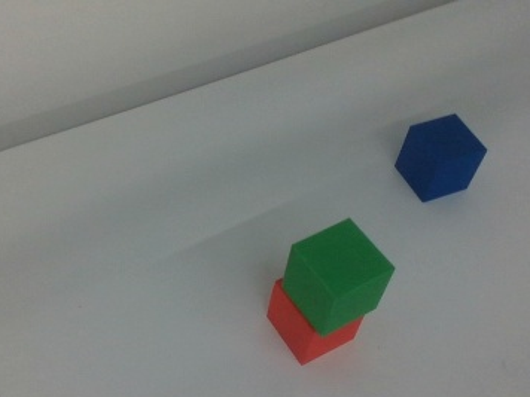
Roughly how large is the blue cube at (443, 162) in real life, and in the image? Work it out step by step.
Real size ≈ 7.5 cm
Opposite edges: (411, 127), (466, 187)
Size in pixels = √((466 − 411)² + (187 − 127)²) = 81 px
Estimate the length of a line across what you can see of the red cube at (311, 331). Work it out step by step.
Real size ≈ 5.8 cm
Opposite edges: (268, 312), (340, 344)
Size in pixels = √((340 − 268)² + (344 − 312)²) = 79 px
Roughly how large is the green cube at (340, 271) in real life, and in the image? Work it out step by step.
Real size ≈ 6.6 cm
Opposite edges: (297, 305), (373, 245)
Size in pixels = √((373 − 297)² + (305 − 245)²) = 97 px
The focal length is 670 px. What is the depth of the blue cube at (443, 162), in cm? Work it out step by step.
Depth = focal length × real size / size in pixels = 670 × 7.5 / 81 = 62.0 cm
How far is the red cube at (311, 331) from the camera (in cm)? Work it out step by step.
Depth = focal length × real size / size in pixels = 670 × 5.8 / 79 = 49.2 cm
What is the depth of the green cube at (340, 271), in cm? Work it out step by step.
Depth = focal length × real size / size in pixels = 670 × 6.6 / 97 = 45.6 cm
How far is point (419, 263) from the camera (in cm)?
56.3
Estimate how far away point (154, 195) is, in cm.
58.5
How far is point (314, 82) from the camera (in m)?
0.689
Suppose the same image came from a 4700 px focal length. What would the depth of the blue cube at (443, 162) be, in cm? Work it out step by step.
Depth = focal length × real size / size in pixels = 4700 × 7.5 / 81 = 435.2 cm
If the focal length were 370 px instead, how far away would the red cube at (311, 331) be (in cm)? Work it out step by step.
Depth = focal length × real size / size in pixels = 370 × 5.8 / 79 = 27.2 cm
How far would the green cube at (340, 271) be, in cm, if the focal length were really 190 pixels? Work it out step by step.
Depth = focal length × real size / size in pixels = 190 × 6.6 / 97 = 12.9 cm
